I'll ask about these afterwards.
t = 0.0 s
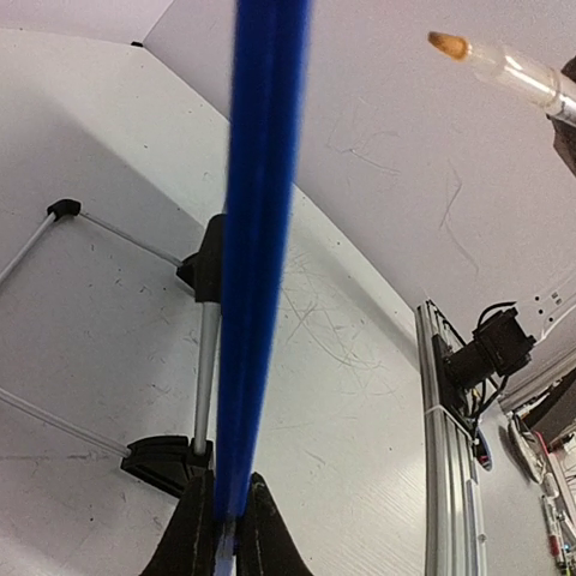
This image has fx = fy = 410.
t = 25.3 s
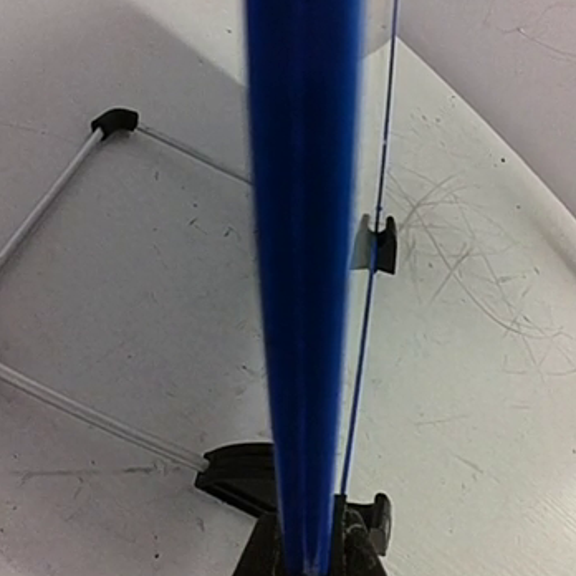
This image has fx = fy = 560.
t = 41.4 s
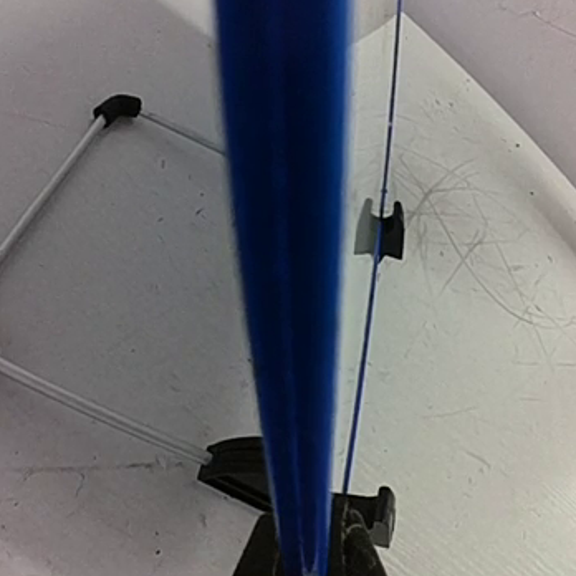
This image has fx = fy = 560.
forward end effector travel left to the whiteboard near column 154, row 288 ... 0.130 m
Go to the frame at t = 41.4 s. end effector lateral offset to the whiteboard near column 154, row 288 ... left 0.065 m
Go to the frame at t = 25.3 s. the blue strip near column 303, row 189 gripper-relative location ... left 0.001 m, up 0.073 m, back 0.025 m
